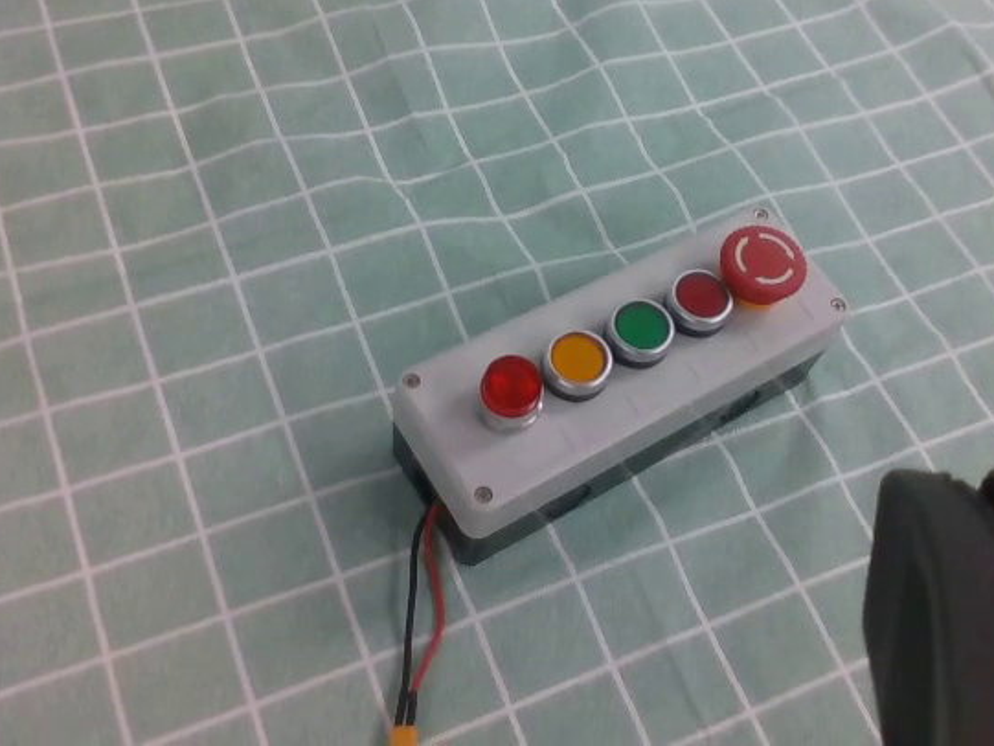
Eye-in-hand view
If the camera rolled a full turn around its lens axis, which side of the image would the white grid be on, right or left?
right
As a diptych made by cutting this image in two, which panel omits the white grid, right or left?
left
